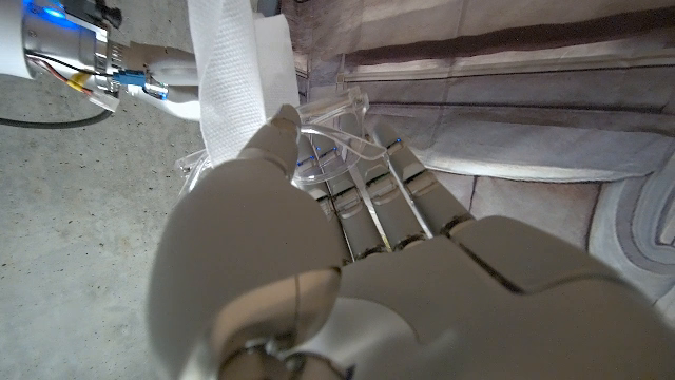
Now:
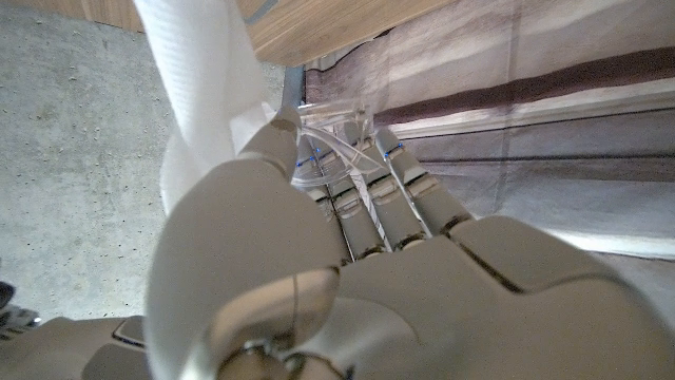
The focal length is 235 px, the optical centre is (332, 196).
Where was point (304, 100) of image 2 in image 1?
hidden
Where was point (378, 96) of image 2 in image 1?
[350, 36]
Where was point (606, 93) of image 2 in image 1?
[516, 55]
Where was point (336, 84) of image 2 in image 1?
[312, 19]
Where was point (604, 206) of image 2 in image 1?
[498, 142]
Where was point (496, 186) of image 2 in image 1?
[434, 126]
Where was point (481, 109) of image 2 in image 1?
[433, 59]
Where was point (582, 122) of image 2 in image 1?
[497, 77]
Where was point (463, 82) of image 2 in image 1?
[422, 32]
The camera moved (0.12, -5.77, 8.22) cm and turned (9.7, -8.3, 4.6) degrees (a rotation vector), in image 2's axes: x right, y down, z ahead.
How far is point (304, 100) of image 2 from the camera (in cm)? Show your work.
In image 1: hidden, so can't triangulate
Depth by eye: about 82.0 cm
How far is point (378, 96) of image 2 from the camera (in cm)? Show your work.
In image 1: (350, 36)
Lens distortion: small, but non-square pixels can throw off triangulation
Depth by eye: about 59.1 cm
